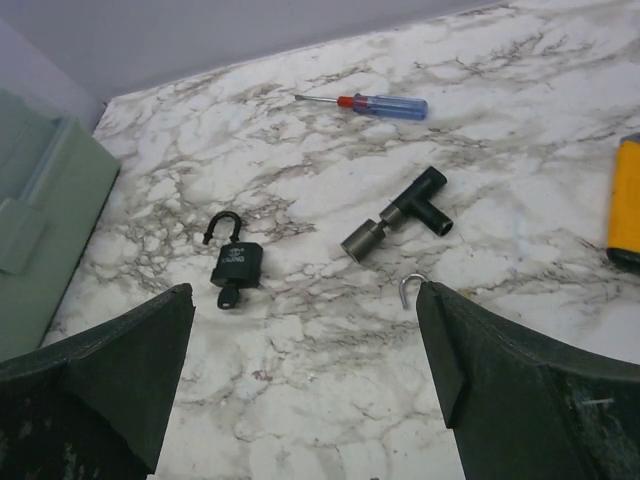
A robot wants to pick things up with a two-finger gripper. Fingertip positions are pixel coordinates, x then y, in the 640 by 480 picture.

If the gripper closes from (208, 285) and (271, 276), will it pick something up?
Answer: Yes

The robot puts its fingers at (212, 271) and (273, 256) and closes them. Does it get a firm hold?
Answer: Yes

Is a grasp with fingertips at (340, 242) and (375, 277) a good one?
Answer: Yes

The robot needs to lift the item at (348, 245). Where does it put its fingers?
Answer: [[362, 283], [368, 215]]

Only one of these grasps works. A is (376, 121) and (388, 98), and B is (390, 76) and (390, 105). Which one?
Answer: A

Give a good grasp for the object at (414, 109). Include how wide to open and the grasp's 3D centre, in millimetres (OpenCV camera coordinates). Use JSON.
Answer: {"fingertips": [[370, 128], [395, 91]], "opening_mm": 63, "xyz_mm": [76, -168, 493]}

